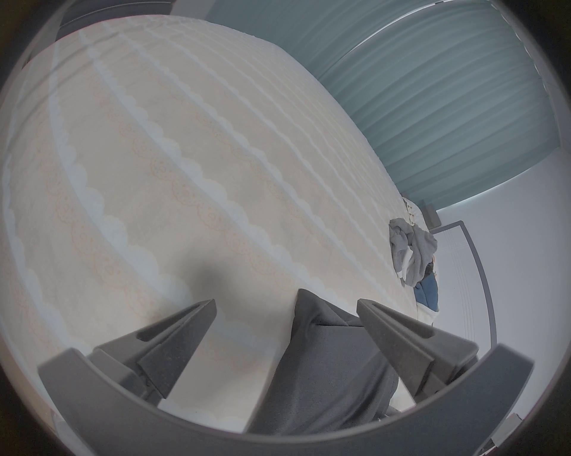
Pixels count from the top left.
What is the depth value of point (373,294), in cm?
It's about 24.3cm away.
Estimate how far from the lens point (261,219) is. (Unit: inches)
5.8in, roughly.
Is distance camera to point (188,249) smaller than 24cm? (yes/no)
yes
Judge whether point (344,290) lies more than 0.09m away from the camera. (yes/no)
yes
